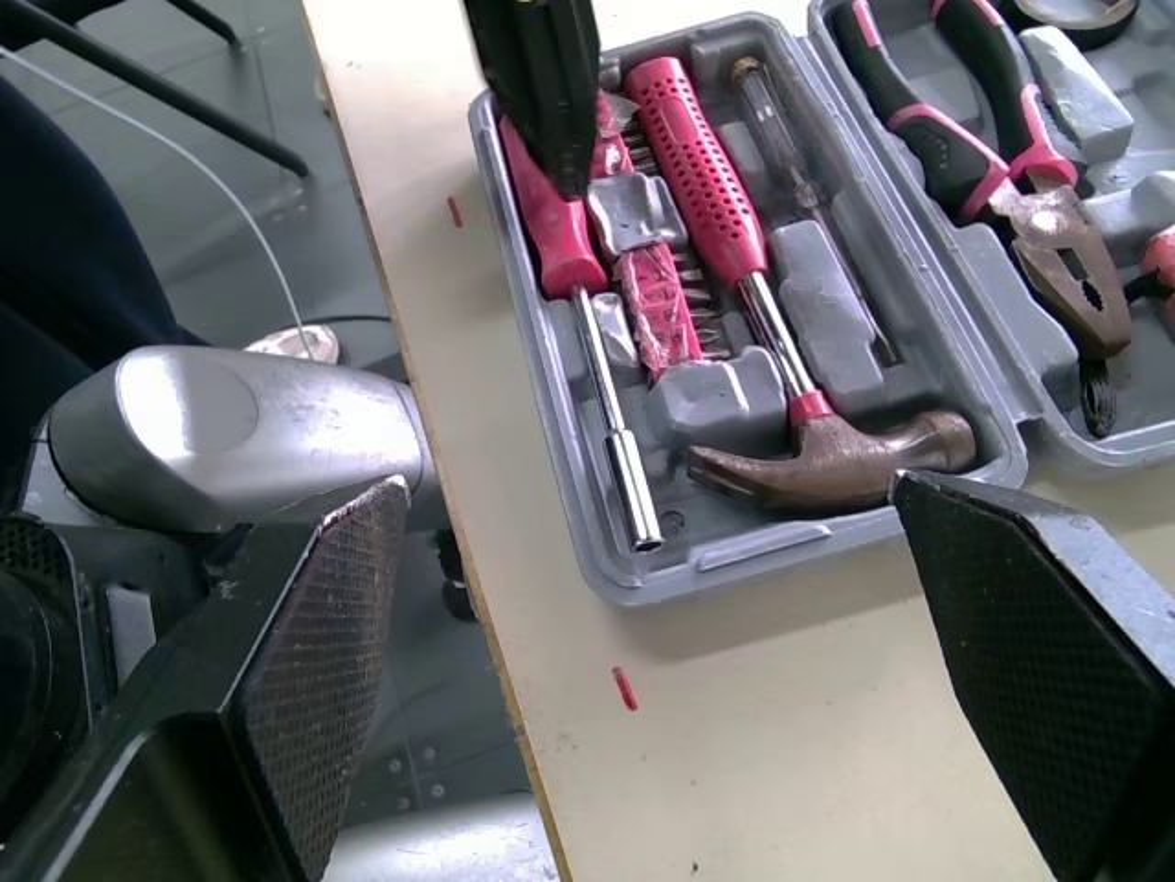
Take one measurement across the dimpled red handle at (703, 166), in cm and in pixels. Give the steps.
Physical span ≈ 2.1 cm
Opposite edges: (669, 182), (726, 157)
Span in pixels = √((726 - 669)² + (182 - 157)²) = 62 px
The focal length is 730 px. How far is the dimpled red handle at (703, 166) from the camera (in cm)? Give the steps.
Depth = focal length · physical span / span in pixels = 730 · 2.1 / 62 = 24.7 cm
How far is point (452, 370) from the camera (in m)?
0.240
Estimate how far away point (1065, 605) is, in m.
0.066
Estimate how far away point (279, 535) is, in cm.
7.3
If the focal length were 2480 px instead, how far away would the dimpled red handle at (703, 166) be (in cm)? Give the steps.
Depth = focal length · physical span / span in pixels = 2480 · 2.1 / 62 = 84.0 cm
